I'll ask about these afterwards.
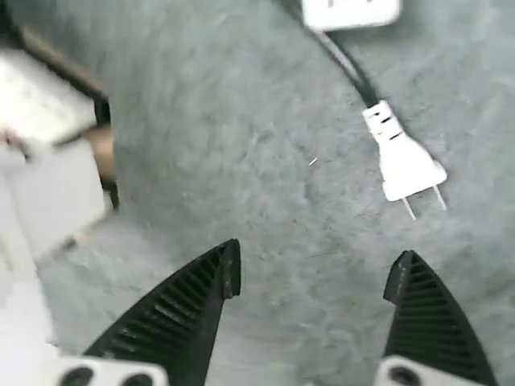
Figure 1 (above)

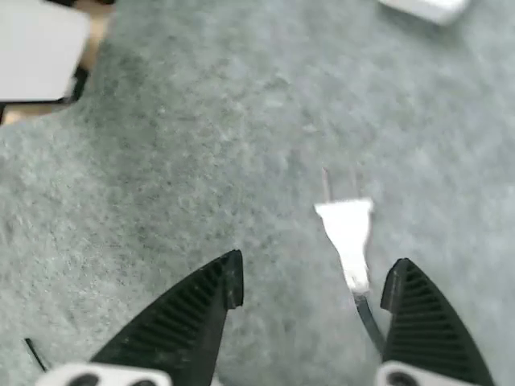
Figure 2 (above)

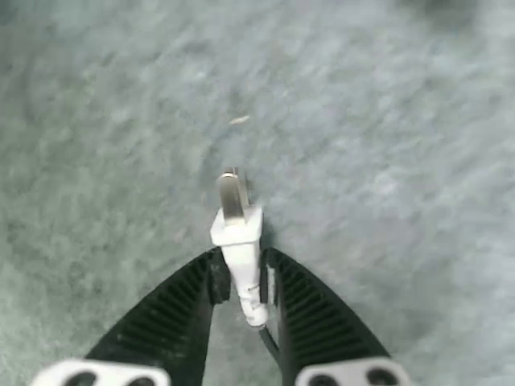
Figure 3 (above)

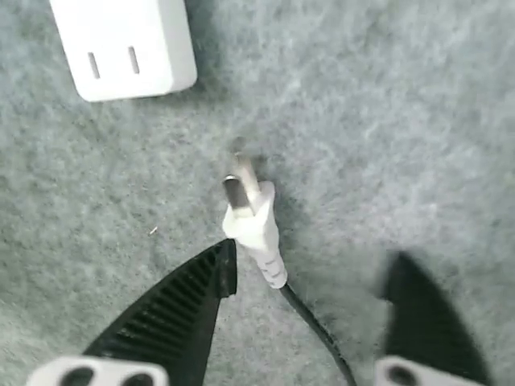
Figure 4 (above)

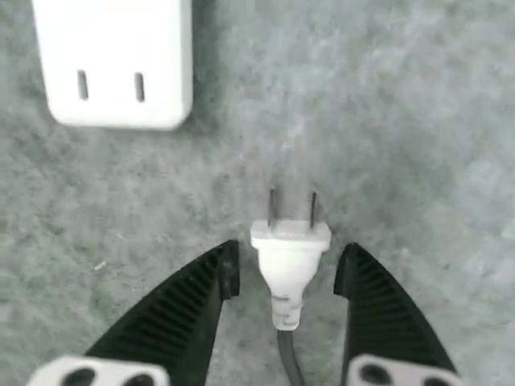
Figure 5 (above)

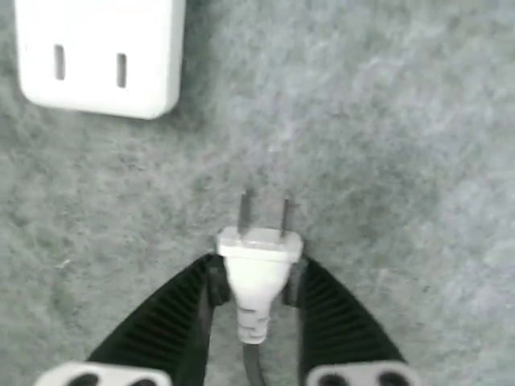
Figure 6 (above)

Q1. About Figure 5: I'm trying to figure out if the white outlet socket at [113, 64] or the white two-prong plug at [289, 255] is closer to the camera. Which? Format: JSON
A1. {"value": "white outlet socket"}

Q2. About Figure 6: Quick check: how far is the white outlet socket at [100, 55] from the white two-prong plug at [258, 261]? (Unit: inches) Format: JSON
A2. {"value_in": 3}

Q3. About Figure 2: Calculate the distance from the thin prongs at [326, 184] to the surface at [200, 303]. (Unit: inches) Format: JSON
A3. {"value_in": 4}

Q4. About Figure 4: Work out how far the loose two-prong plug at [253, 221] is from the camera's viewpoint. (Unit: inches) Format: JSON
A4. {"value_in": 4}

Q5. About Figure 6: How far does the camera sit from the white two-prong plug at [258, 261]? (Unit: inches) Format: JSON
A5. {"value_in": 4}

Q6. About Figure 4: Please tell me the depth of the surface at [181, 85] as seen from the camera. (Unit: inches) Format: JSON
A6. {"value_in": 4}

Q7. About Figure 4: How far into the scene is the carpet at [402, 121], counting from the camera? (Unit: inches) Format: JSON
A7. {"value_in": 4}

